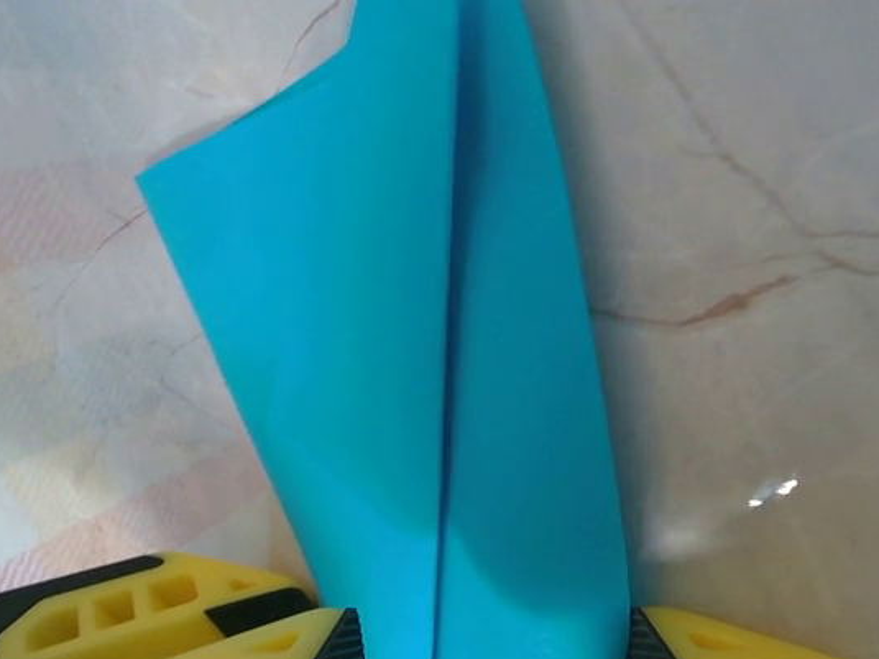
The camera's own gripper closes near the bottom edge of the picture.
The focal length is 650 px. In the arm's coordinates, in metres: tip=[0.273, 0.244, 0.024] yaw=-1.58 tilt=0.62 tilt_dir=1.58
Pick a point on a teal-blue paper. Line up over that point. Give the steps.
Teal-blue paper: at (322, 222)
Going straight down, the gripper lands at: (528, 600)
Offset right in the picture ≈ -0.037 m
Offset up in the picture ≈ 0.053 m
Picture right, in the arm's axes = (cos(yaw), sin(yaw)) = (cos(-1.58), sin(-1.58)) = (-0.009, -1.000)
Picture up, in the arm's axes = (-sin(yaw), cos(yaw)) = (1.000, -0.009)
Move = offset right × picture right + offset up × picture up = -0.037 × (-0.009, -1.000) + 0.053 × (1.000, -0.009) = (0.053, 0.037) m
Goal = tip + move = (0.273, 0.244) + (0.053, 0.037) = (0.326, 0.281) m
Length of the move = √(0.053² + 0.037²) = 0.065 m
Lined up before the move (within 0.02 m)? 0.065 ≥ 0.02, so no
